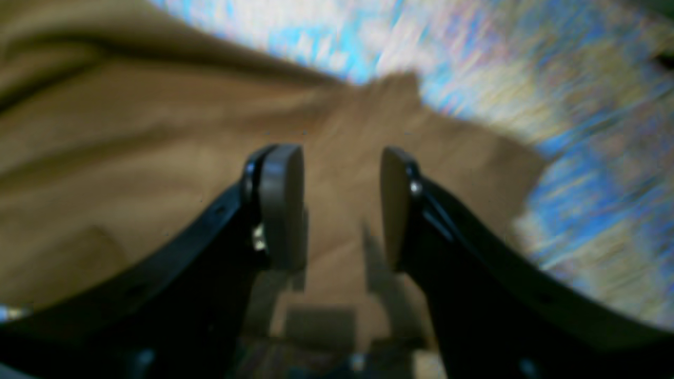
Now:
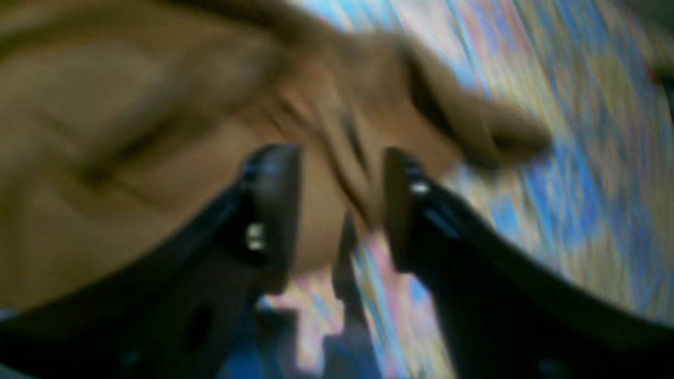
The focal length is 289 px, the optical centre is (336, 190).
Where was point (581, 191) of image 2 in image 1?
[586, 193]
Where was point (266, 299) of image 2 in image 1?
hidden
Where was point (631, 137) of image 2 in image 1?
[643, 127]
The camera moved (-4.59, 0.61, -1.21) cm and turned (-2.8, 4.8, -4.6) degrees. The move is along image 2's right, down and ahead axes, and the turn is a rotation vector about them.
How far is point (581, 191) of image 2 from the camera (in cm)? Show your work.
Same point in image 1: (586, 193)
Lens distortion: small
With the camera's turn undone = (586, 193) rotated by (2.8, -4.8, 4.6) degrees = (546, 197)
Shift in x = 546 - 581 = -35 px
Pixels from centre = 546 - 336 = 210 px
Depth = (focal length · move right - pixels from centre · move ahead) / shift = (289 · (-4.59) - 210 · (-1.21)) / (-35) = (-1326.51 - (-254.1)) / (-35) = -1072.41 / (-35) = 30.6 cm
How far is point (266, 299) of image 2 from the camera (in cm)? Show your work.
Same point in image 1: hidden, so can't triangulate
Estimated depth ≈ 17.7 cm
